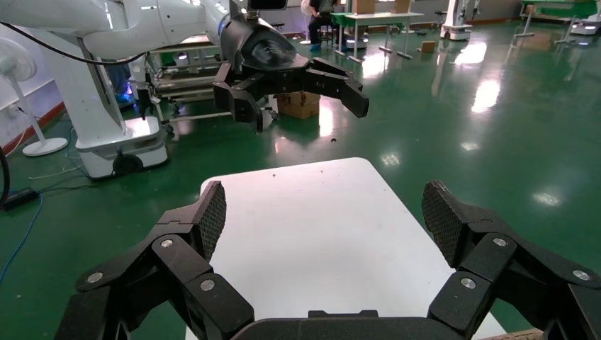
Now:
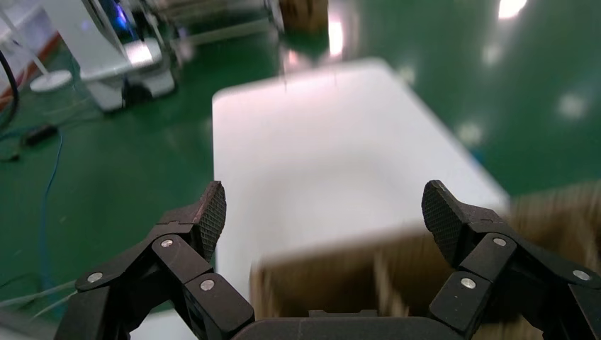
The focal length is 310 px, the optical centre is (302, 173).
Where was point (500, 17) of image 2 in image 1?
[473, 118]
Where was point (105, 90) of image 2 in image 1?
[98, 160]
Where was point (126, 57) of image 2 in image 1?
[125, 131]
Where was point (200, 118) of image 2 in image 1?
[188, 191]
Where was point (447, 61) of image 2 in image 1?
[428, 154]
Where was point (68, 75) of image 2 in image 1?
[64, 143]
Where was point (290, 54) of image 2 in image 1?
[282, 137]
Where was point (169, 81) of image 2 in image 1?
[162, 156]
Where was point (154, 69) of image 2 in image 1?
[150, 144]
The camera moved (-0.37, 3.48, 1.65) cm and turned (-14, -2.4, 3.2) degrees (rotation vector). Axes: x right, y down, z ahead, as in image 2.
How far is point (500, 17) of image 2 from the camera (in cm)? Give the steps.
Match in image 1: (473, 118)
Lens distortion: small
Without the rotation = (473, 118) rotated by (14, 2.4, -3.2) degrees = (500, 21)
Parallax in y = 21 − 17 = 4 px, too small to triangulate
Depth by eye ≈ 249.8 cm
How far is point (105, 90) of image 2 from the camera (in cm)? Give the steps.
Match in image 1: (98, 160)
Lens distortion: small
Without the rotation = (98, 160) rotated by (14, 2.4, -3.2) degrees = (107, 95)
Parallax in y = 95 − 90 = 5 px, too small to triangulate
Depth by eye ≈ 217.8 cm
